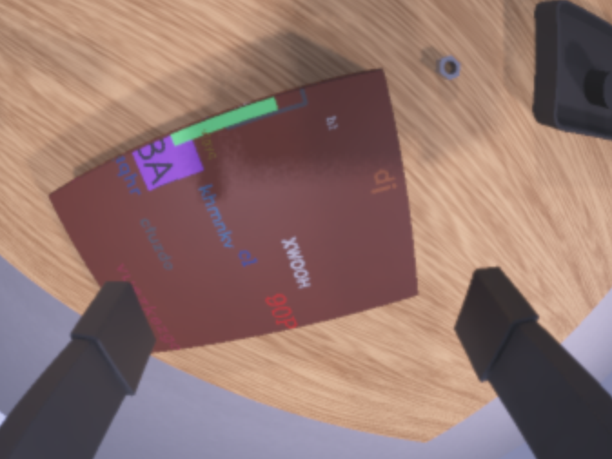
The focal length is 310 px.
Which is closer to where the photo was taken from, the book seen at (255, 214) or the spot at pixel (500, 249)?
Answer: The book seen at (255, 214).
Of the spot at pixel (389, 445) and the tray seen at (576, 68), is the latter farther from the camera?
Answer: No.
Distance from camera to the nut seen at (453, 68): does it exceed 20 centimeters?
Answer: No.
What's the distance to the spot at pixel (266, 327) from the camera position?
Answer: 18.9 centimeters.
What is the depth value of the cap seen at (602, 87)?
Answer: 12.9 centimeters.
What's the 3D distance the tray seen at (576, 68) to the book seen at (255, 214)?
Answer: 24.8 centimeters.
